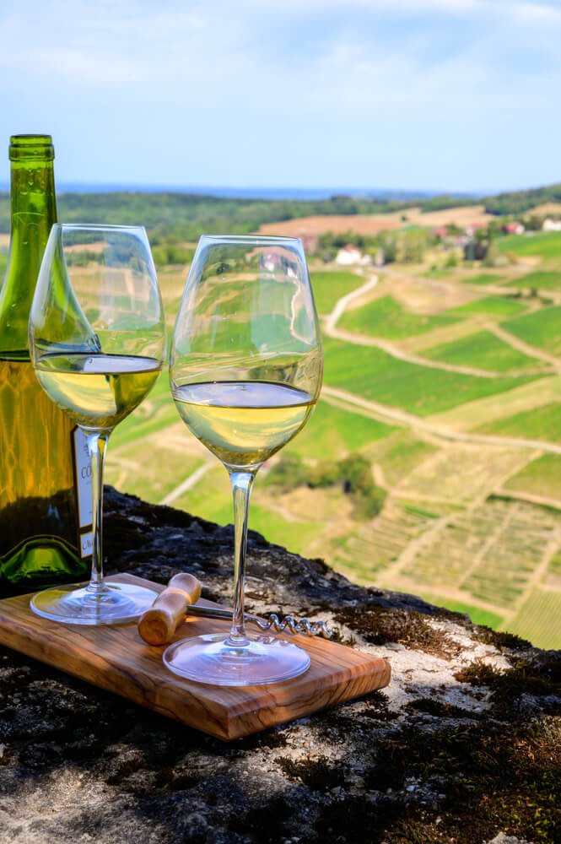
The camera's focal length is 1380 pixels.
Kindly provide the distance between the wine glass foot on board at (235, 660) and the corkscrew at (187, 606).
6.3 cm

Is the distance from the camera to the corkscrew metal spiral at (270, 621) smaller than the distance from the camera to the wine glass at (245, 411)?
no

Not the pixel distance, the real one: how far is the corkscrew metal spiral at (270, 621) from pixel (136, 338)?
17.1 cm

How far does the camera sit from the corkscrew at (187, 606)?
73.9 cm

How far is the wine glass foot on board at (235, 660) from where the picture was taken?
68.6 cm

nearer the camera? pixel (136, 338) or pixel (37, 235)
pixel (136, 338)

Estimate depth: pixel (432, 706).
67.1 cm

